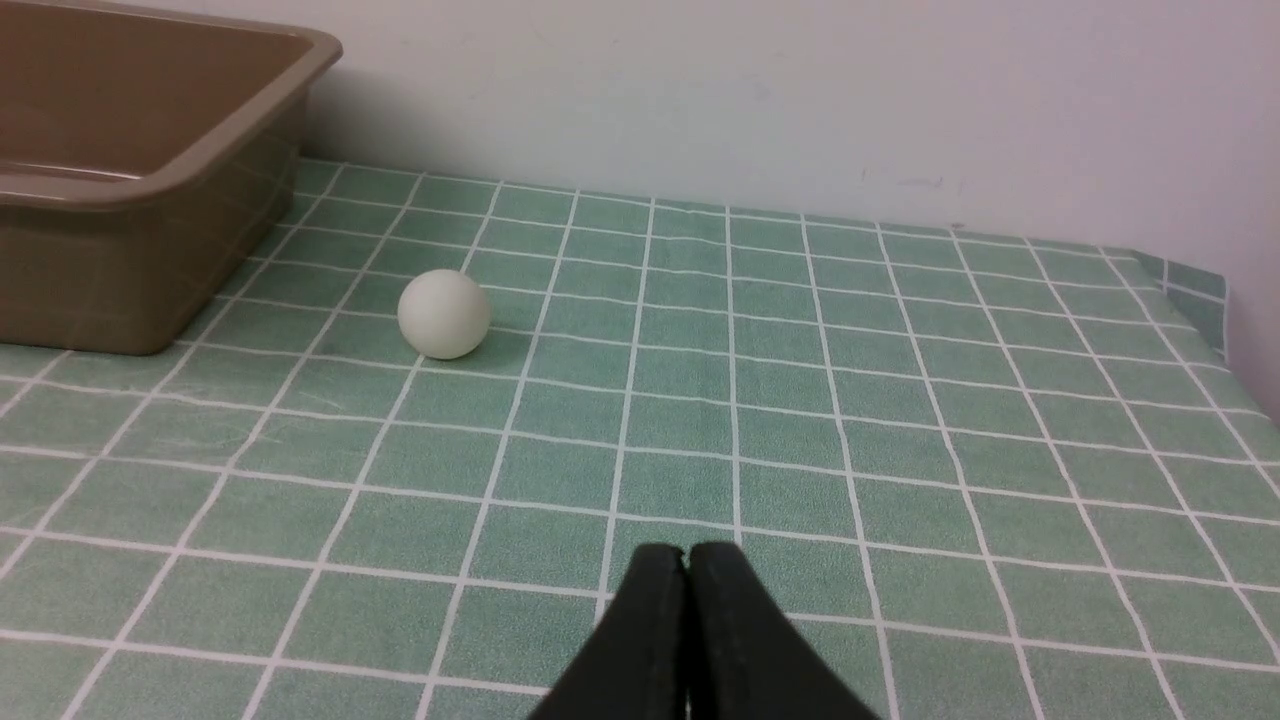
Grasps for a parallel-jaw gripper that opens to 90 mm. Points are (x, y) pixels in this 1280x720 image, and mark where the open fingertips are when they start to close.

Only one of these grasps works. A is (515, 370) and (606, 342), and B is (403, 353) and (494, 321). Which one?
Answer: B

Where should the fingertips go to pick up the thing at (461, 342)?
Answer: [[360, 327], [530, 345]]

